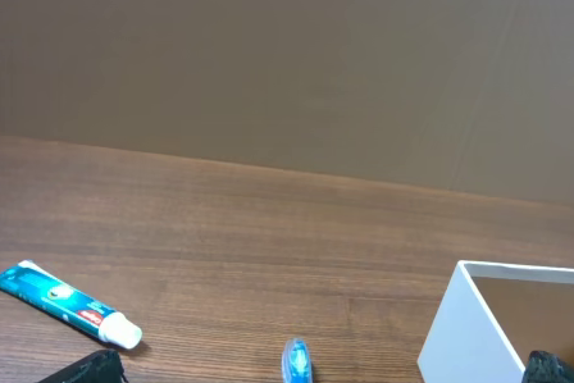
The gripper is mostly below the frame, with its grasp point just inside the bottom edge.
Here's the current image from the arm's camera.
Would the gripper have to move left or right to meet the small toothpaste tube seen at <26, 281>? Left, I think.
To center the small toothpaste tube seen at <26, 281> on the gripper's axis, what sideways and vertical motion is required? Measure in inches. Move 9.2 inches to the left and 4.3 inches down.
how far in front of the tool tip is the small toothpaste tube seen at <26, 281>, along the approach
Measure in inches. Estimated 7.8 inches.
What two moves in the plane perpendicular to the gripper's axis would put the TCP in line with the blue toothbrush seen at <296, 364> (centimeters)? To center the blue toothbrush seen at <296, 364> on the tool axis, the gripper moves 1.9 centimeters to the left and 14.1 centimeters down.
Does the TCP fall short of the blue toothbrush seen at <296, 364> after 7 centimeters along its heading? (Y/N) Y
